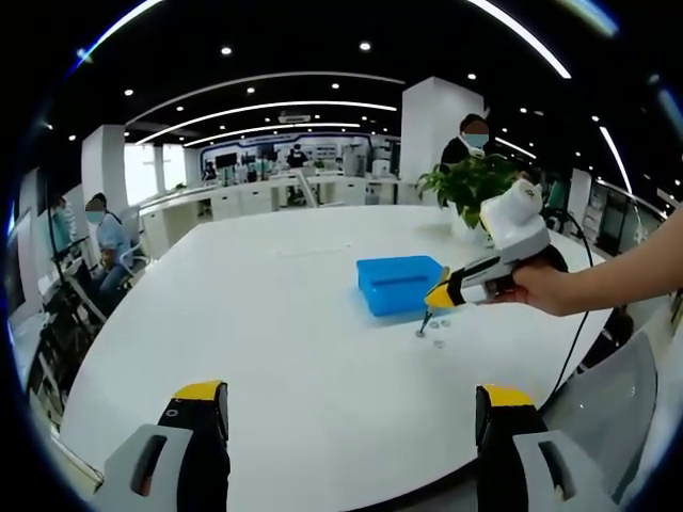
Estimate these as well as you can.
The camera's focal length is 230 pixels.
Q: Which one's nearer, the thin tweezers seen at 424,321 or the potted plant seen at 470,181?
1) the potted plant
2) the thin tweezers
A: 2)
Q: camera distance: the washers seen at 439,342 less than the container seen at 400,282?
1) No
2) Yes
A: 2)
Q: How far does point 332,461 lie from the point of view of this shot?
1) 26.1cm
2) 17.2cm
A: 2)
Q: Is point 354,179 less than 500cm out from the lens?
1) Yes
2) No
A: 1)
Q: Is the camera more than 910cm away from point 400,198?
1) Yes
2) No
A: 2)
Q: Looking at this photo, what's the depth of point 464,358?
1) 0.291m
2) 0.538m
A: 1)
